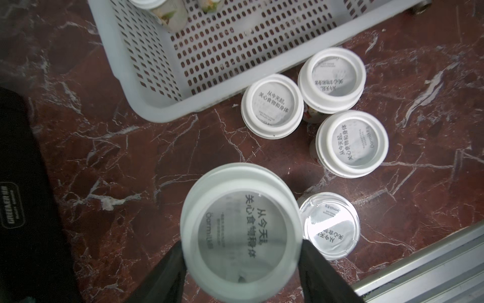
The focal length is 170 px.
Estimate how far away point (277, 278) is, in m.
0.091
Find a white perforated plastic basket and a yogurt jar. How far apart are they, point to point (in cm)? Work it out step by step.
White perforated plastic basket: at (179, 72), depth ≈ 27.7 cm
Yogurt jar: at (241, 229), depth ≈ 9.7 cm
Gap across the image ≈ 19.2 cm
Depth gap = 27.7 - 9.7 = 18.0 cm
Total distance = √(gap across the image² + depth gap²) = √(19.2² + 18.0²) = 26.3 cm
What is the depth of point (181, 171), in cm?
27.0
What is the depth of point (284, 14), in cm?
27.8
